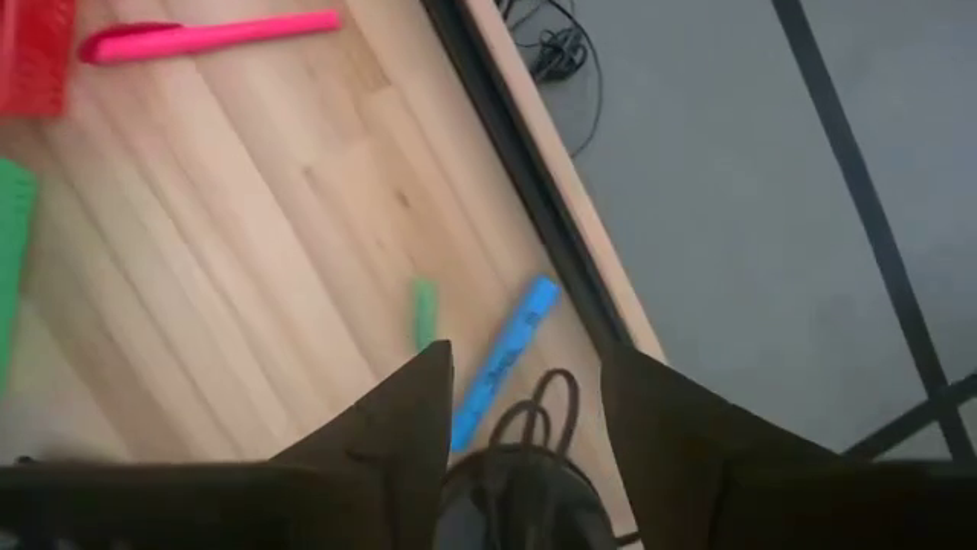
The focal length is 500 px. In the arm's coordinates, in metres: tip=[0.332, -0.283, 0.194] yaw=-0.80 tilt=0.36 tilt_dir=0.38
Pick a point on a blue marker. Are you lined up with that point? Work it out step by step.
Blue marker: pixel (541, 297)
Spot straight below the gripper: (455, 297)
Gap right in the picture ≈ 0.052 m
Gap up in the picture ≈ 0.001 m
Picture right, in the arm's axes = (cos(yaw), sin(yaw)) = (cos(-0.80), sin(-0.80)) = (0.697, -0.717)
Picture up, in the arm's axes = (-sin(yaw), cos(yaw)) = (0.717, 0.697)
Move = gap right × picture right + gap up × picture up = 0.052 × (0.697, -0.717) + 0.001 × (0.717, 0.697) = (0.037, -0.037) m
Target = tip + move = (0.332, -0.283) + (0.037, -0.037) = (0.369, -0.320) m
Length of the move = √(0.037² + (-0.037)²) = 0.052 m
Lined up (within 0.02 m)? 0.052 ≥ 0.02, so no
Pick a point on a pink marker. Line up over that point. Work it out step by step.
Pink marker: pixel (133, 40)
Spot straight below the gripper: (455, 297)
Gap right in the picture ≈ -0.176 m
Gap up in the picture ≈ 0.142 m
Picture right, in the arm's axes = (cos(yaw), sin(yaw)) = (cos(-0.80), sin(-0.80)) = (0.697, -0.717)
Picture up, in the arm's axes = (-sin(yaw), cos(yaw)) = (0.717, 0.697)
Move = gap right × picture right + gap up × picture up = -0.176 × (0.697, -0.717) + 0.142 × (0.717, 0.697) = (-0.021, 0.225) m
Target = tip + move = (0.332, -0.283) + (-0.021, 0.225) = (0.311, -0.058) m
Length of the move = √((-0.021)² + 0.225²) = 0.226 m
Lined up before the move (within 0.02 m)? 0.226 ≥ 0.02, so no
